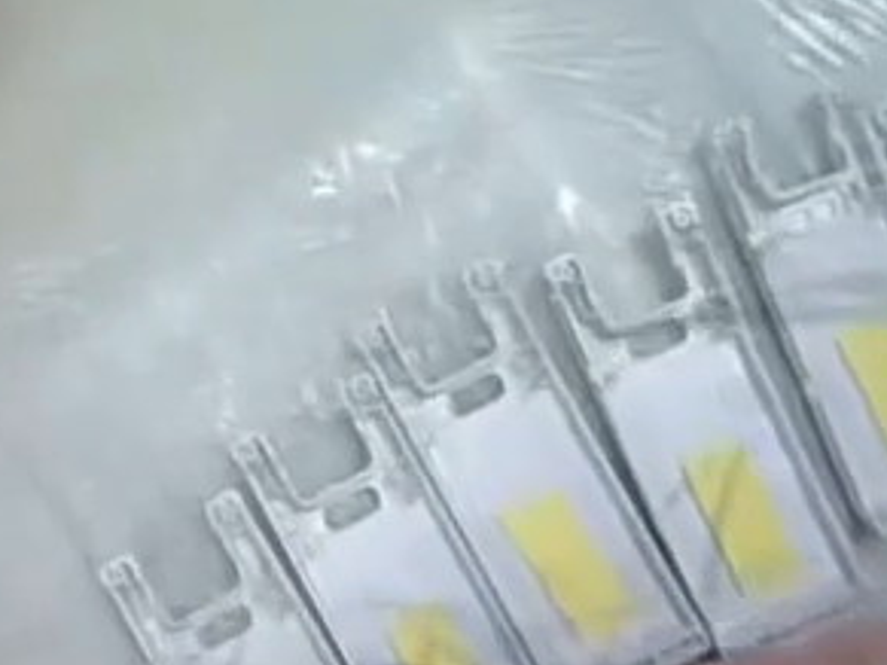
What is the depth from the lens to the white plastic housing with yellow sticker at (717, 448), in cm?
45.1
